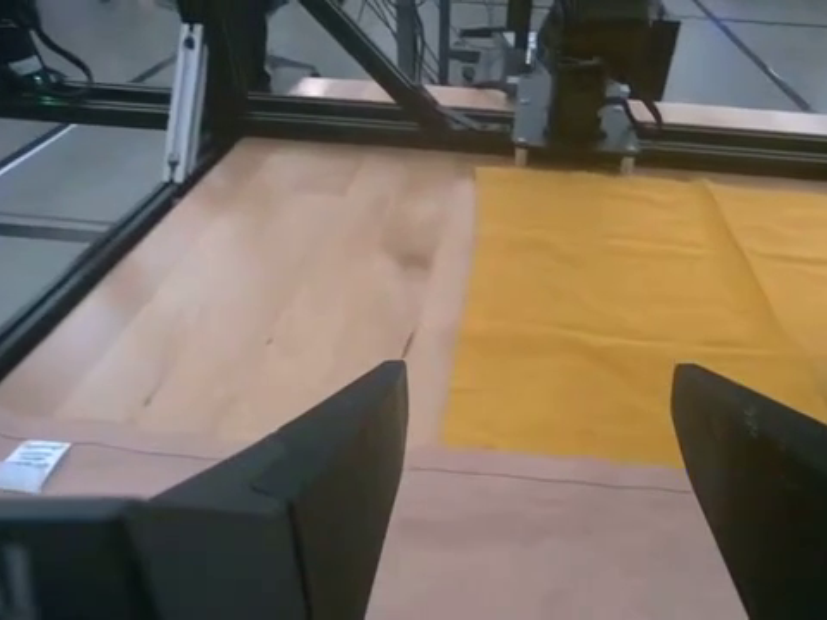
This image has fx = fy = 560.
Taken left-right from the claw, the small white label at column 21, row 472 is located 237 mm to the left.
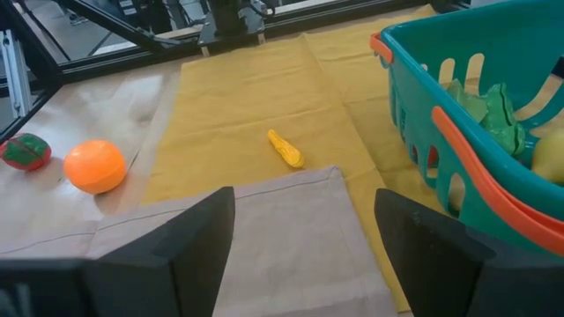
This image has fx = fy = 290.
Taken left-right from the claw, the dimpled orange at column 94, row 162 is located 192 mm to the left.
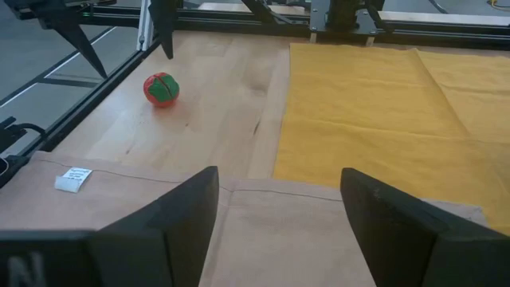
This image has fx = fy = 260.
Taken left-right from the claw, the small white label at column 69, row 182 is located 197 mm to the left.
